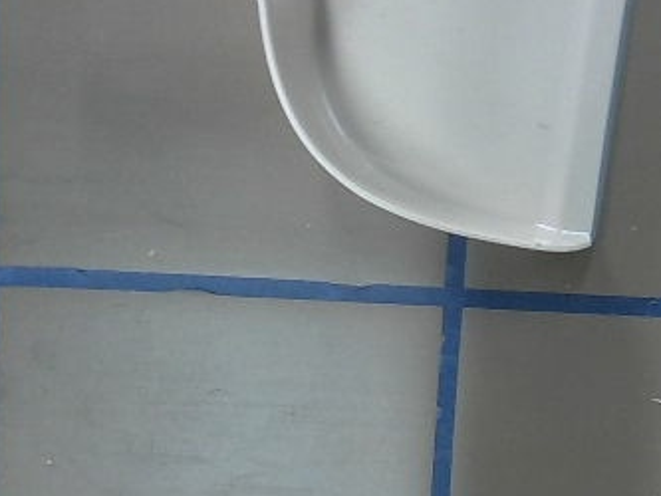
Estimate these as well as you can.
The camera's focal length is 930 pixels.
Compute the depth of the surface at (x=636, y=419) in camera coordinates. Tell me briefly.
Close to 451 millimeters.
Compute the depth of the surface at (x=461, y=163) in camera coordinates. Tell me briefly.
Close to 451 millimeters.
Compute the depth of the surface at (x=54, y=125) in camera coordinates. Tell me briefly.
Close to 484 millimeters.
Compute the depth of the surface at (x=568, y=129) in camera coordinates. Tell me briefly.
Close to 442 millimeters.
Compute the depth of the surface at (x=380, y=133) in camera coordinates. Tell me briefly.
Close to 460 millimeters.
